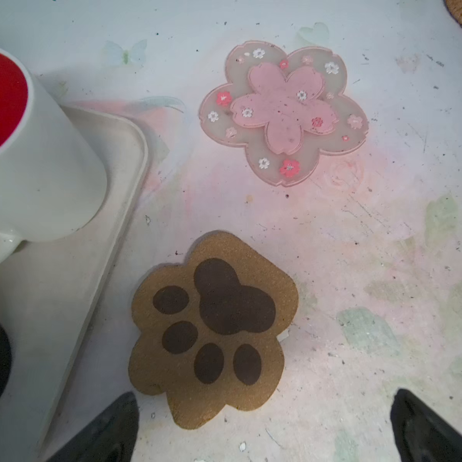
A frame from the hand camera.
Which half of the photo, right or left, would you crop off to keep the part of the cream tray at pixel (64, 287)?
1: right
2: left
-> 1
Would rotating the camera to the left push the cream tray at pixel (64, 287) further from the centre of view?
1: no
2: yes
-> 1
